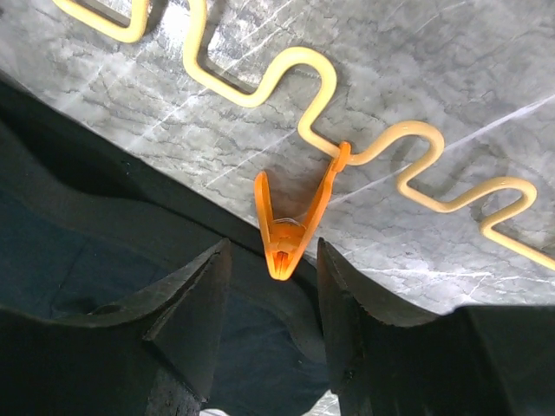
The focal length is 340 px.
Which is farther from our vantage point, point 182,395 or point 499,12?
point 499,12

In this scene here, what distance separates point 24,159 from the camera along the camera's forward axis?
152 millimetres

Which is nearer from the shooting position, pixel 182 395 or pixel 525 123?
pixel 182 395

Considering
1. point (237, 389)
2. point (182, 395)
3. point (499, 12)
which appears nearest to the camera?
point (182, 395)

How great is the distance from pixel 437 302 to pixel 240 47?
0.173 m

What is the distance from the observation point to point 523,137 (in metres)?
0.133

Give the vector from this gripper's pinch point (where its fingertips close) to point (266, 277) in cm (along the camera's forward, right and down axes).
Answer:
(4.1, -0.4, 2.1)

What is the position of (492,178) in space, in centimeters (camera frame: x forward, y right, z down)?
(14.5, 9.0, -1.2)

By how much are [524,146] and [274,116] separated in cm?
10.1

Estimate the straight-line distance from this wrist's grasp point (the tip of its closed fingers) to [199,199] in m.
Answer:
0.046

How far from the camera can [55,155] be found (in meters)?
0.152

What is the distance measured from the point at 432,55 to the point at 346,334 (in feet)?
0.325

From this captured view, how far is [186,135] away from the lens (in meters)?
0.147

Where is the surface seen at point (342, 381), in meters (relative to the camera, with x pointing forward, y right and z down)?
(0.083, 0.014, 0.043)

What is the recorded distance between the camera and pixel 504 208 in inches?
6.05

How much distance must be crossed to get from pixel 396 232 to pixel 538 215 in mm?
63

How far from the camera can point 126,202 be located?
0.161 meters

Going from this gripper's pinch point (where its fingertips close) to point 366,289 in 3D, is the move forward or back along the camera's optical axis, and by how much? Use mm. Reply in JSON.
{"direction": "back", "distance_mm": 58}

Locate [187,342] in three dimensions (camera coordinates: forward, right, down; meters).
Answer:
(0.087, -0.025, 0.035)

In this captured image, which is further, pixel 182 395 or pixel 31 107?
pixel 31 107

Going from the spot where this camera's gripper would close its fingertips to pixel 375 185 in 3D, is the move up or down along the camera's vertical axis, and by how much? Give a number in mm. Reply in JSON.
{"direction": "up", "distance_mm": 28}

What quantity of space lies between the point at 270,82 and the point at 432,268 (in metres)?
0.128

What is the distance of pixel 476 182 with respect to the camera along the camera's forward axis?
147mm

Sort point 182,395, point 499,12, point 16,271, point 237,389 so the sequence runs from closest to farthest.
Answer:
point 182,395, point 499,12, point 16,271, point 237,389

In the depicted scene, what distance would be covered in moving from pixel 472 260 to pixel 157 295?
158 mm

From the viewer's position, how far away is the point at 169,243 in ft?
0.593

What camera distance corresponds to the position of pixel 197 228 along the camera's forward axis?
0.173 m
